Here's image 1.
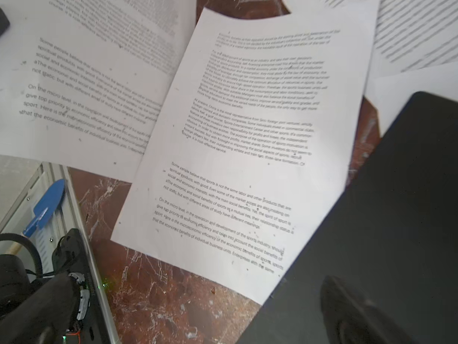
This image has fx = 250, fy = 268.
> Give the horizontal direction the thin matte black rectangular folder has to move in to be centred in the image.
left
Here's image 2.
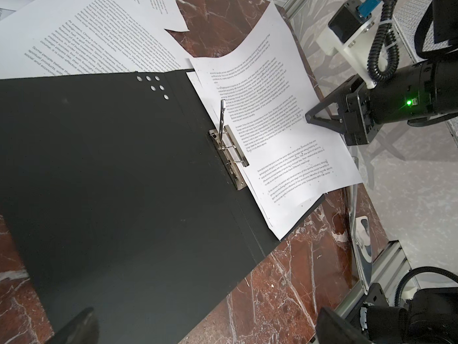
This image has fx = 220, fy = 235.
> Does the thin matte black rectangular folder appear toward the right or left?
left
